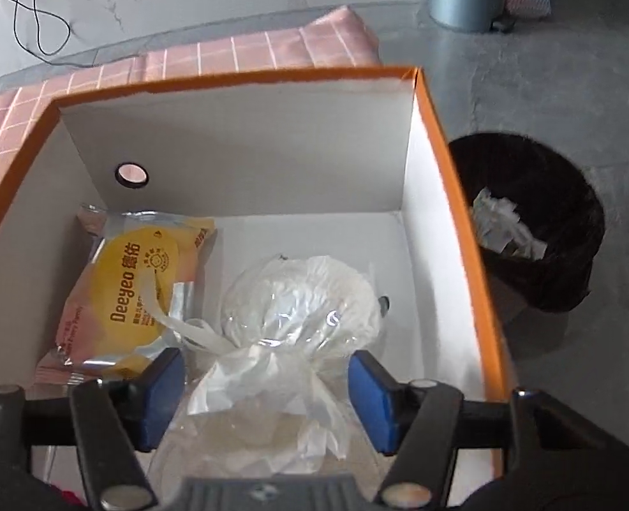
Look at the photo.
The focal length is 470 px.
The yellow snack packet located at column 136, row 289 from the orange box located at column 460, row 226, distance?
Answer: About 6.9 inches
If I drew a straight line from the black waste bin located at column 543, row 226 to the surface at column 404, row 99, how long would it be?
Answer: About 19.2 inches
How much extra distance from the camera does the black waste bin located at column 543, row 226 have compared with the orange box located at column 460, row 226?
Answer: About 18.2 inches
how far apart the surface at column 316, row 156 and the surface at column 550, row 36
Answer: About 55.7 inches
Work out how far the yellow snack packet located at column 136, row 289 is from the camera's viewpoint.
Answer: About 10.0 inches
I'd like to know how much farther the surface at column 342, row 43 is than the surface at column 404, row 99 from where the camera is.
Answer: About 8.8 inches
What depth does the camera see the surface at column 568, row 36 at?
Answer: About 50.8 inches
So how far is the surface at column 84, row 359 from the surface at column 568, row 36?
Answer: About 64.0 inches
